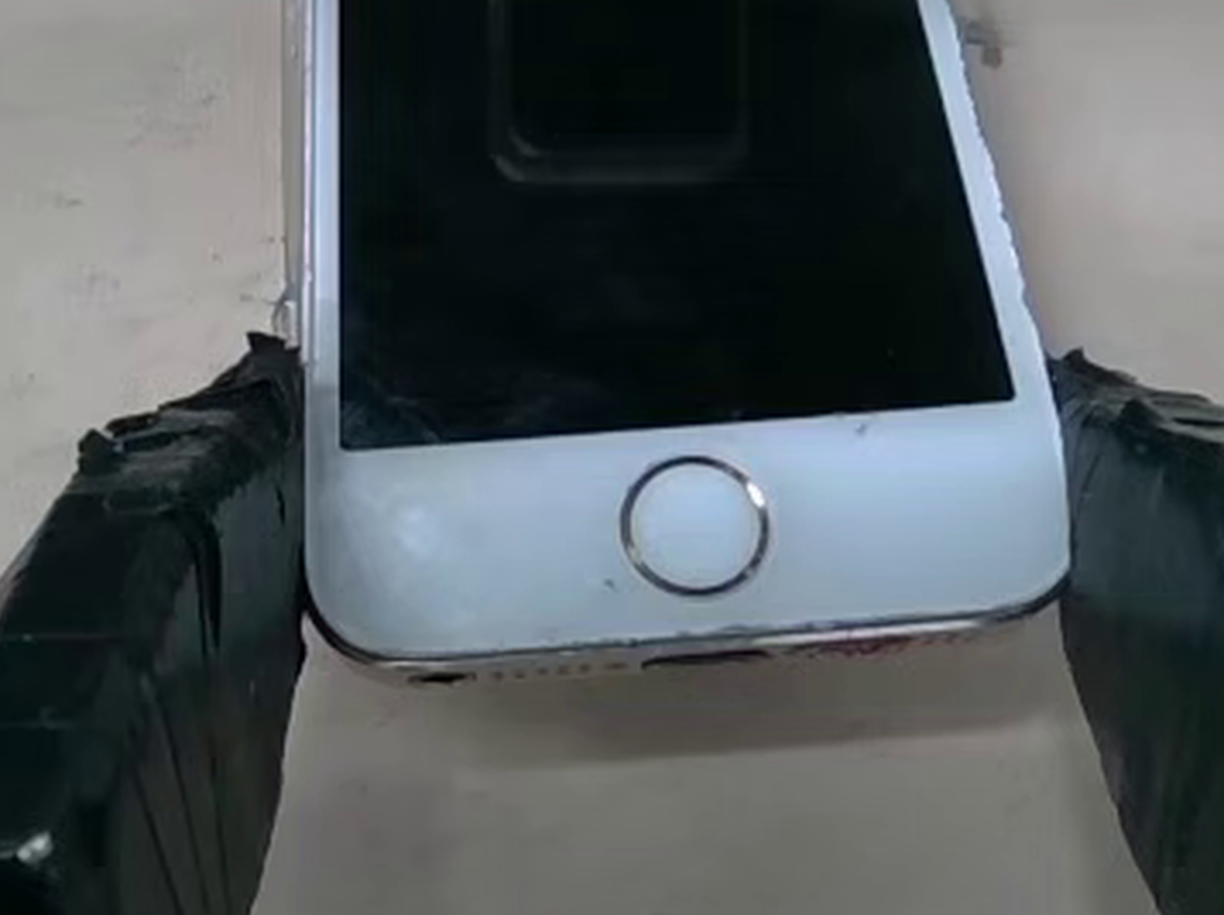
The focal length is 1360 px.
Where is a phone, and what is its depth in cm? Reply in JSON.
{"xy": [677, 371], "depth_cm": 10.0}
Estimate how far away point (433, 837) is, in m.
0.10
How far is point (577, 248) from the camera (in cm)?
10.5
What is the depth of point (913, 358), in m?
0.10
